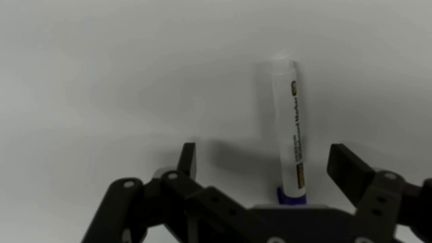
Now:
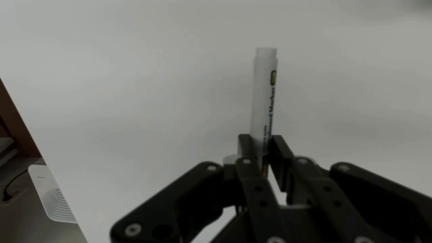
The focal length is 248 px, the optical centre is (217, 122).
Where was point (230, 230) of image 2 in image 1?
on the gripper
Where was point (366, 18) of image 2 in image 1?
out of view
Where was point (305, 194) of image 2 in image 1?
on the gripper
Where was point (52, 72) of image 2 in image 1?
out of view
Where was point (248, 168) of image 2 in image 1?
on the gripper
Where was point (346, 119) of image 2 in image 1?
out of view
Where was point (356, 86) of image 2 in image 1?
out of view
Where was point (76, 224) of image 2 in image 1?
out of view
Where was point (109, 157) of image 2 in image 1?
out of view
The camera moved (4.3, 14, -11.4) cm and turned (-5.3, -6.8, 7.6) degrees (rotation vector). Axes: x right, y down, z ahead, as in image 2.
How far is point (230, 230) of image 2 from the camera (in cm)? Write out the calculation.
In image 1: it moves with the camera, so can't triangulate
Depth ≈ 8.6 cm
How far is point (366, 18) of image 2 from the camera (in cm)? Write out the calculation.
In image 1: out of view, so can't triangulate
Depth ≈ 28.5 cm
